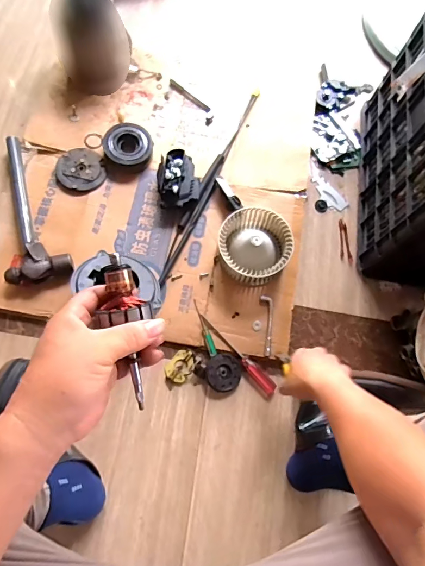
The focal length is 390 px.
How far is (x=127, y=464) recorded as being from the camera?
2.269ft

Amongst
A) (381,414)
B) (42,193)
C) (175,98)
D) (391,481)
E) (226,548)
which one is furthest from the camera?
(175,98)

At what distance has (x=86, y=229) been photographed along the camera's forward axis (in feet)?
2.666

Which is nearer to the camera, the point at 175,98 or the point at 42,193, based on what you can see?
the point at 42,193

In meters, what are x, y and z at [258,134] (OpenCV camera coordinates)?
(0.109, -0.348, 0.913)

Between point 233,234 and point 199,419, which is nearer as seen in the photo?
point 199,419

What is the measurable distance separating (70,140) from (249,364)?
631 millimetres

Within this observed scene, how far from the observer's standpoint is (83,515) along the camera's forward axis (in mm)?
595

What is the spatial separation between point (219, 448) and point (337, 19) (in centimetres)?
115.3

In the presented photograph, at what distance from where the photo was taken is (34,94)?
36.27 inches

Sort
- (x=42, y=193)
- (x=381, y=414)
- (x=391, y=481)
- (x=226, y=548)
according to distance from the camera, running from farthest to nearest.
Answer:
(x=42, y=193)
(x=226, y=548)
(x=381, y=414)
(x=391, y=481)

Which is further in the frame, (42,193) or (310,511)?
(42,193)

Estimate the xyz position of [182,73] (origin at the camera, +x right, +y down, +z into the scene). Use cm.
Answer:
(-7.4, -52.2, 96.5)

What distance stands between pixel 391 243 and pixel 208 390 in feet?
1.461

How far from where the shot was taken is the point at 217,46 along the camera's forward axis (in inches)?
39.48

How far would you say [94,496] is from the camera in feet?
2.038

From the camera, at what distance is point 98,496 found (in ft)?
2.070

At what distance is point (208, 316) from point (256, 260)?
14.5 cm

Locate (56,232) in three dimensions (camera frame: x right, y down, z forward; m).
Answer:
(-0.323, -0.105, 0.806)

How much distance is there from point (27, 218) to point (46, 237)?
0.050 meters

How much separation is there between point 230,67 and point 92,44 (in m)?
0.332

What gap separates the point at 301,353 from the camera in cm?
61.2

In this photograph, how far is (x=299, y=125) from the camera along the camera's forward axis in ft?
3.019
